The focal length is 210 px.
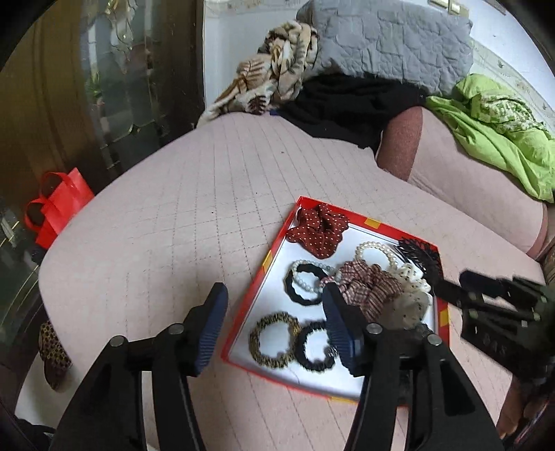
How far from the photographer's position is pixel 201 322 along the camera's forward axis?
0.264ft

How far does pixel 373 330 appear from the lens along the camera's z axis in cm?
7.1

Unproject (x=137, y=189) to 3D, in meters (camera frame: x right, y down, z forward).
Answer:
(-0.293, -0.090, 0.374)

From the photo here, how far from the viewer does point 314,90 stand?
55.6 centimetres

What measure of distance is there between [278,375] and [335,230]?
190mm

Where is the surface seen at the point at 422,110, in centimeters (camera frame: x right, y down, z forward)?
(44.5, -36.8, 45.5)

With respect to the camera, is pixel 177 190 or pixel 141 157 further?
pixel 141 157

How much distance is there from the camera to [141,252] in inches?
10.62

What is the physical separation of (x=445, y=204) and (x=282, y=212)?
18.48 inches

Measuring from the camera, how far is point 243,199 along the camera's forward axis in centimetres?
36.5

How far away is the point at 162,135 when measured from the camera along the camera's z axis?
31.39 inches

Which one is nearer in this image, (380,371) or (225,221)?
(380,371)

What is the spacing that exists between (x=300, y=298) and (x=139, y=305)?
0.20 meters

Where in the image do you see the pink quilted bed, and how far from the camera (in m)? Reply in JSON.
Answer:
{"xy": [173, 225], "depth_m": 0.311}

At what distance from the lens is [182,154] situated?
47.3cm

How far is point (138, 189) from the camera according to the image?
374mm

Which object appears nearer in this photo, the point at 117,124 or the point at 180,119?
the point at 117,124

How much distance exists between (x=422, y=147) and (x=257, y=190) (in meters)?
0.47
